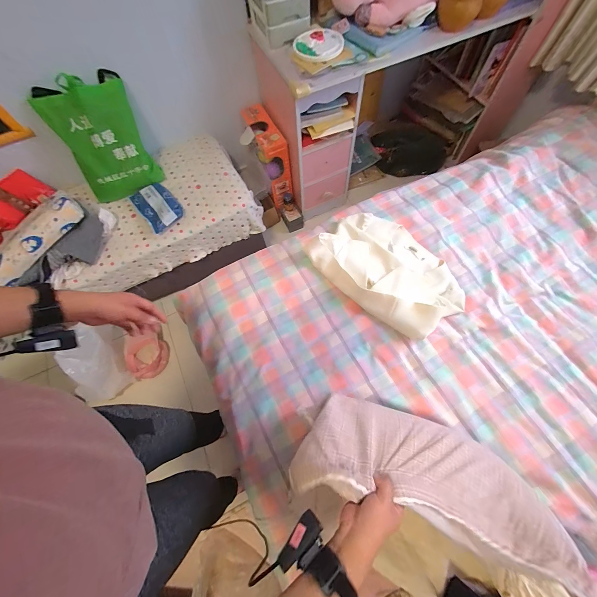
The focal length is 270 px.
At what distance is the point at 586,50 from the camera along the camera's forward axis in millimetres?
989

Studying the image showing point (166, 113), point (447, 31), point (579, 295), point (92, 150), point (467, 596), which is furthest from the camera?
point (166, 113)

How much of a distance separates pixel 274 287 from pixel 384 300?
0.327 m

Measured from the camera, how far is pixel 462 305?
2.552 ft

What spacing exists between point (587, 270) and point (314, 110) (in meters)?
1.051

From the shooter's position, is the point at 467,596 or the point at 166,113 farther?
the point at 166,113

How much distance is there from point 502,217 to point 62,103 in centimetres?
157.8

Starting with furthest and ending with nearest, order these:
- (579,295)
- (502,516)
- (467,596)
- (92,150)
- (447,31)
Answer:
(92,150), (447,31), (579,295), (467,596), (502,516)

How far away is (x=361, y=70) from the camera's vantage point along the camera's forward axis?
870mm

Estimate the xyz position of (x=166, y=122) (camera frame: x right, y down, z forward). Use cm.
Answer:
(-68.1, -90.7, 137.8)

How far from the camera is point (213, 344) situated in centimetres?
80.0

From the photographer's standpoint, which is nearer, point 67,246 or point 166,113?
point 67,246

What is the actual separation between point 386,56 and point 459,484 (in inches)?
47.00

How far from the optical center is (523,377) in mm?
736

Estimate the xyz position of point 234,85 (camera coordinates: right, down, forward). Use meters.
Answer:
(-0.293, -0.971, 1.221)

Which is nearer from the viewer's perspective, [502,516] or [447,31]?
[502,516]

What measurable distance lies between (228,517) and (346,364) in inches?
32.22

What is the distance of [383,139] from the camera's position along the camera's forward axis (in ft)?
5.080

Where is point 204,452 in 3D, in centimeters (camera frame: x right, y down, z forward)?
(-34.2, 55.8, 96.9)

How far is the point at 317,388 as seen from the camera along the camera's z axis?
734 millimetres

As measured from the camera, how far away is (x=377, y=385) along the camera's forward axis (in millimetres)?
734

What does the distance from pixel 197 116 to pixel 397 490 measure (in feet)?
5.625

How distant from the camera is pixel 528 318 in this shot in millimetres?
772
